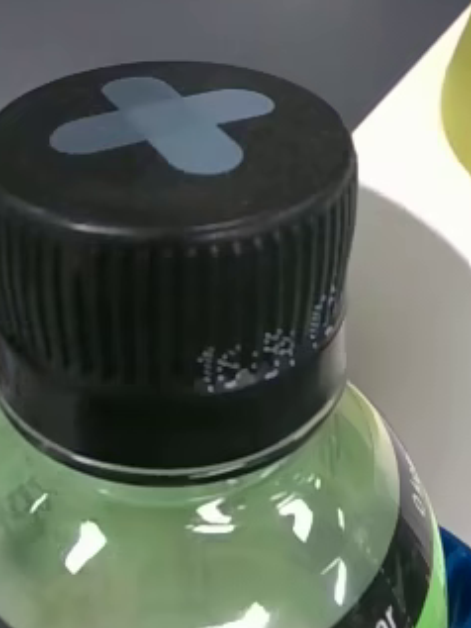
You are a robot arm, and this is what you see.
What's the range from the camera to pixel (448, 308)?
about 32 cm
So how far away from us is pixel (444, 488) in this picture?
about 35 cm
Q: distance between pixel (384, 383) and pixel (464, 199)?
about 18 cm
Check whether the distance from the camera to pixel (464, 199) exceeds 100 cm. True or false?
false
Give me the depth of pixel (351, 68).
about 138 cm
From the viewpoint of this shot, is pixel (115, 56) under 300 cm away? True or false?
true
